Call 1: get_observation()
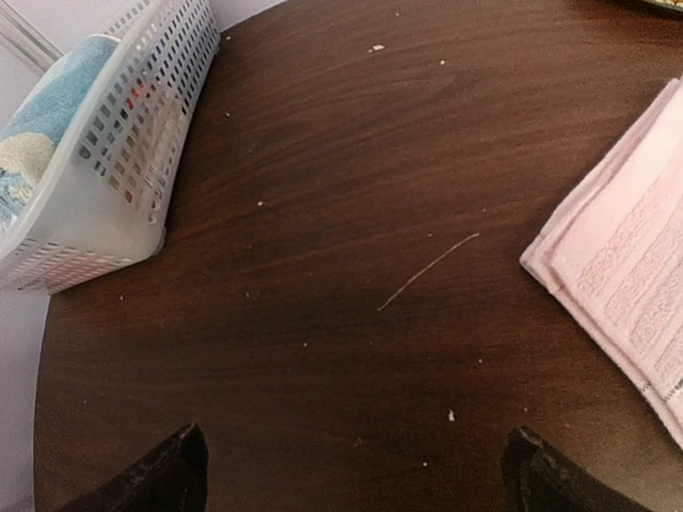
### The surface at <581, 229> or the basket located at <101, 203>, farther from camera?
basket located at <101, 203>

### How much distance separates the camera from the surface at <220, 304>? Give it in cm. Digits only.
18.8

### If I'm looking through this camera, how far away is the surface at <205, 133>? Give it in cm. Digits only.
26.0

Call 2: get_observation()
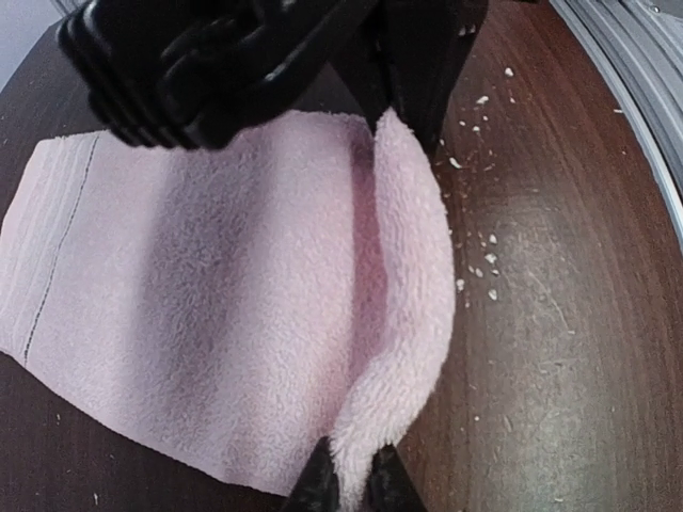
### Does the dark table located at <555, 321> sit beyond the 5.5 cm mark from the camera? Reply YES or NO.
YES

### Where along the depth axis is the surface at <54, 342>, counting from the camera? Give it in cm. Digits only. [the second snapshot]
14.6

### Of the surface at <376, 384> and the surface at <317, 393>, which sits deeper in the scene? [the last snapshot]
surface at <317, 393>

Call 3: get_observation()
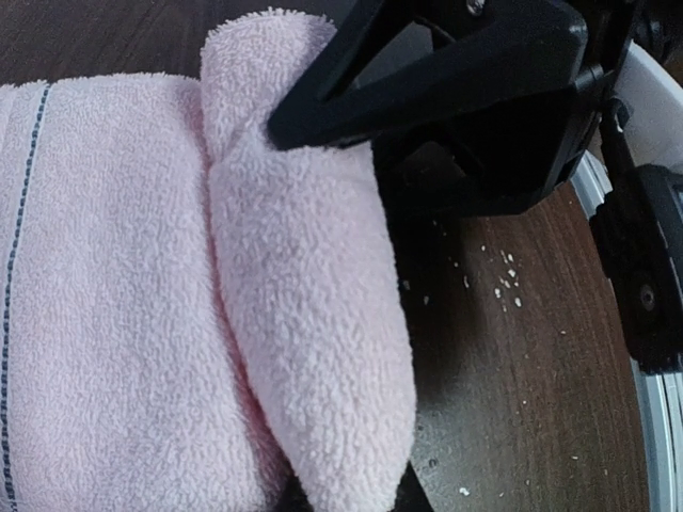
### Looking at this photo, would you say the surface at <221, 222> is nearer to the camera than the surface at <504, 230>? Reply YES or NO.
YES

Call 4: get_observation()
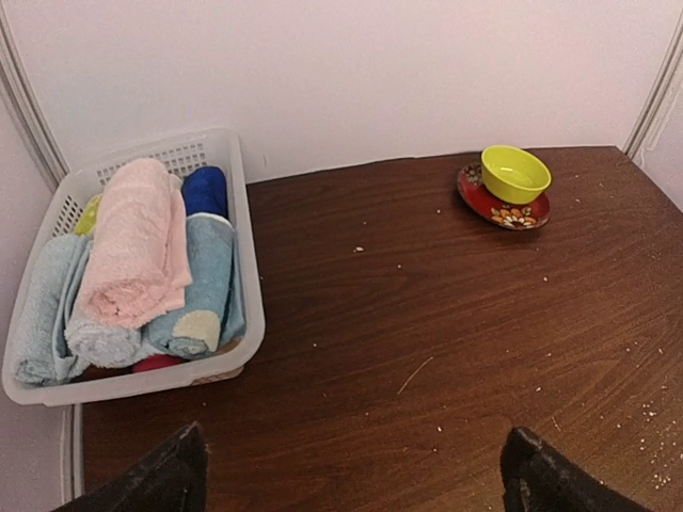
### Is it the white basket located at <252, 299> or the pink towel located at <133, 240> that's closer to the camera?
pink towel

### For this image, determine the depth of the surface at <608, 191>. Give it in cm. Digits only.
57.1

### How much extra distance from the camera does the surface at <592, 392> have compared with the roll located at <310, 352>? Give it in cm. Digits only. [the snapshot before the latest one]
8.5

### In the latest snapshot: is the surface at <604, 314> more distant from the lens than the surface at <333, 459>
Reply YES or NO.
YES

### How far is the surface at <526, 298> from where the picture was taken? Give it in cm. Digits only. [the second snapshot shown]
12.7

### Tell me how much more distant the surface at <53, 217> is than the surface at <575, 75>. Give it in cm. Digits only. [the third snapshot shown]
2.4

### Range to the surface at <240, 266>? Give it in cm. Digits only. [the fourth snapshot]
29.8

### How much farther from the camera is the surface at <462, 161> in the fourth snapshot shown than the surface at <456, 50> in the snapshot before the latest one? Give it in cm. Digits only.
51.8

